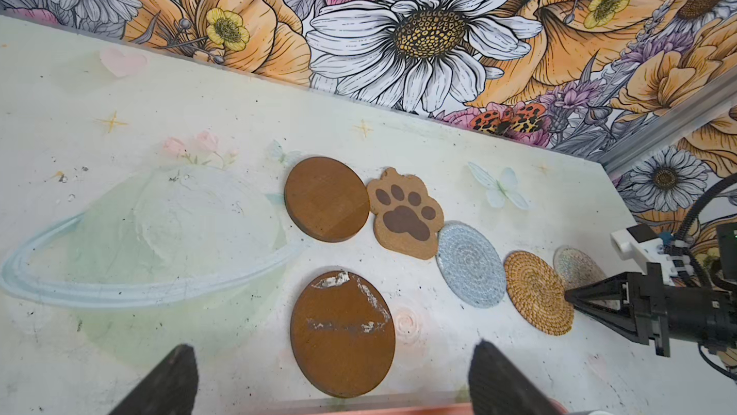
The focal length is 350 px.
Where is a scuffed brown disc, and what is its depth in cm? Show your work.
Location: (343, 332)
Edges: (290, 334), (394, 334)
Span in the image = 394 - 290 = 104 px
Actual span ≈ 10.9 cm
Distance = focal length * actual span / span in the image = 350 * 10.9 / 104 = 36.7 cm
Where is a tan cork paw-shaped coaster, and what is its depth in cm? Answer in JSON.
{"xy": [408, 211], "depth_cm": 47.1}
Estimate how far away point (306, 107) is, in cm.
51.7
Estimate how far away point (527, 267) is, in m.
0.499
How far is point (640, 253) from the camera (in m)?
0.458
